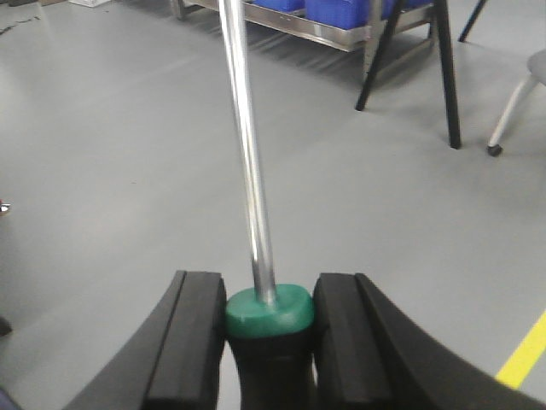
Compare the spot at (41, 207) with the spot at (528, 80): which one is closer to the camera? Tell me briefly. The spot at (528, 80) is in front.
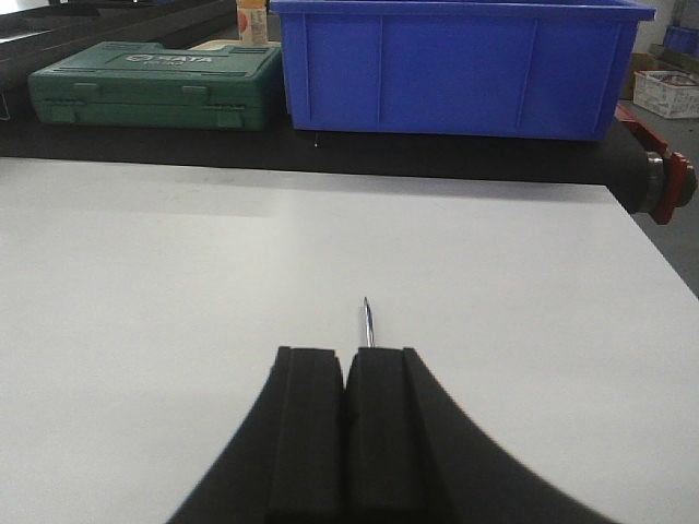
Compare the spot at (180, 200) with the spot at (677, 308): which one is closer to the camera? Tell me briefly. The spot at (677, 308) is in front.
